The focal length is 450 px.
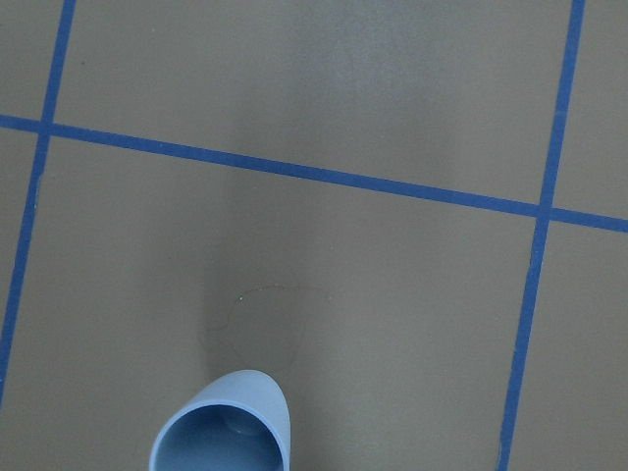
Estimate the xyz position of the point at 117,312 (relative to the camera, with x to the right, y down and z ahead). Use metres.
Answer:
(-0.158, 0.063, 0.362)

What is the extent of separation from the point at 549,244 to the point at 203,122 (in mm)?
289

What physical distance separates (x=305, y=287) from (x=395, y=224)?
8.7 centimetres

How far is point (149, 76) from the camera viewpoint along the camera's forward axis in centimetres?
36.0

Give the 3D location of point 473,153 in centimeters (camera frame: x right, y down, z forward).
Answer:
(12.5, -6.3, 35.4)

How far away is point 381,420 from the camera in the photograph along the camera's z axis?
358 mm

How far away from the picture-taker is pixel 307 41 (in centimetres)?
35.7

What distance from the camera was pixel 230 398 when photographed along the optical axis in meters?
0.260

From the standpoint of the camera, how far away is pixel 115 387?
362 mm

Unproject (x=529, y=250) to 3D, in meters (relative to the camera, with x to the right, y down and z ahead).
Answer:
(0.168, 0.013, 0.354)

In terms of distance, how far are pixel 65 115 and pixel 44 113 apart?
0.017 m

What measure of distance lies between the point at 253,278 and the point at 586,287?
0.261 meters

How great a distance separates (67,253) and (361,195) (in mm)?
240

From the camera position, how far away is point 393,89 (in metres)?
0.355

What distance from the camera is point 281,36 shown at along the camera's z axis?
0.357 m

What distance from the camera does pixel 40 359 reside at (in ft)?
1.192

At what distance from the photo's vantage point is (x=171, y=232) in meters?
0.360

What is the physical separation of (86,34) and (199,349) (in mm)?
267
